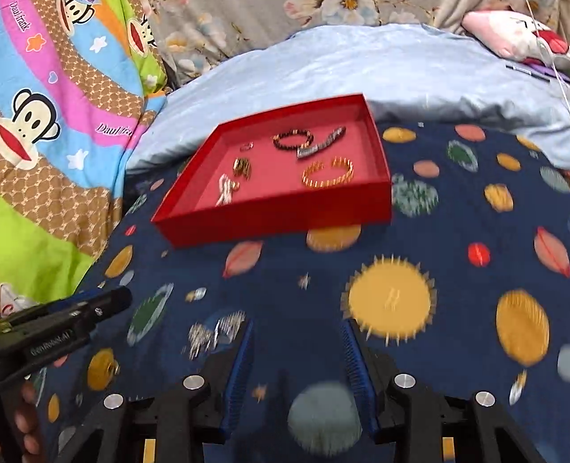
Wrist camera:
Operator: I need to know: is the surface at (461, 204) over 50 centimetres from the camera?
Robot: No
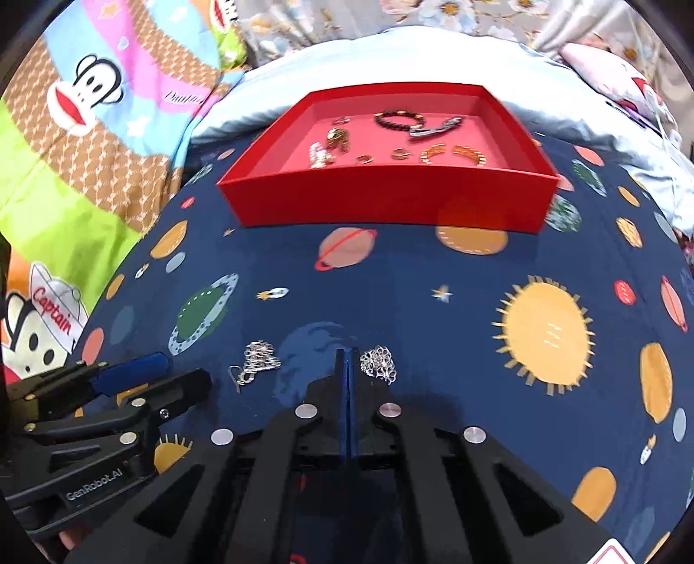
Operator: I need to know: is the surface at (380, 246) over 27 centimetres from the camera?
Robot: No
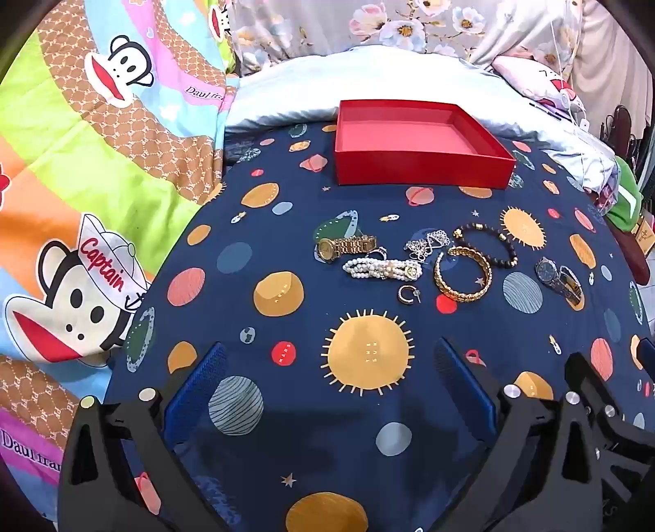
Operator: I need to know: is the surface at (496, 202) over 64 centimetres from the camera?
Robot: No
